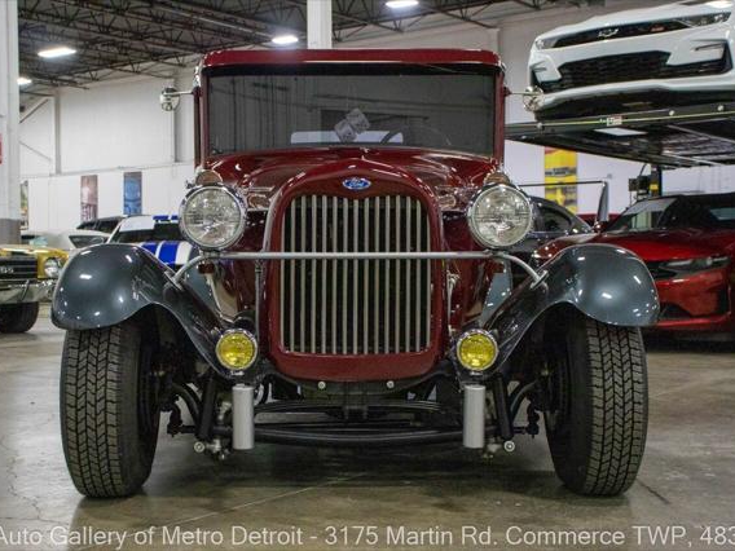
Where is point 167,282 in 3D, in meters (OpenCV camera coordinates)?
(-0.73, 0.03, 3.42)

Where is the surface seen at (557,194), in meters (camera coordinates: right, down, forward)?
(4.12, -1.76, 20.35)

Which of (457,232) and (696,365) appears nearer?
(457,232)

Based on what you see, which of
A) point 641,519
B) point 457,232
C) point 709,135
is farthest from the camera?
point 709,135

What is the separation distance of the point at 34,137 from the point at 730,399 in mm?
30347

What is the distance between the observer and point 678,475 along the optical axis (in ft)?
12.5

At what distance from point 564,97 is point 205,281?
15.6 ft

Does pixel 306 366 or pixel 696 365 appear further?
pixel 696 365

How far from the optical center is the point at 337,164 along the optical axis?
11.0ft

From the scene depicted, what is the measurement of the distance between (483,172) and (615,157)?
6.80 metres

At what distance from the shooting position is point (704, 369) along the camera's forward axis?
23.4 feet

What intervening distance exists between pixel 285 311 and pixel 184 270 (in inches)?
16.2

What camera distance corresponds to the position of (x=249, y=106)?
4253mm

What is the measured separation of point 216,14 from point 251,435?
21.1 meters

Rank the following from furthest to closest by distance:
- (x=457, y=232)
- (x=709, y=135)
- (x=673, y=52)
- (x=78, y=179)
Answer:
(x=78, y=179) → (x=709, y=135) → (x=673, y=52) → (x=457, y=232)

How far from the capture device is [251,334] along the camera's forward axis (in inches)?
128

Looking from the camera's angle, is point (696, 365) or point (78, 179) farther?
point (78, 179)

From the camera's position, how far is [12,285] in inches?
376

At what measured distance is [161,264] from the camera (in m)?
3.53

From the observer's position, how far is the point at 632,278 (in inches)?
132

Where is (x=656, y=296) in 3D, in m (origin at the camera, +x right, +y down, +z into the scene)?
(1.03, 0.08, 3.34)

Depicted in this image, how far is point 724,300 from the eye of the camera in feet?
25.5

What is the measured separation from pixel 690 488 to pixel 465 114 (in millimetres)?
1876
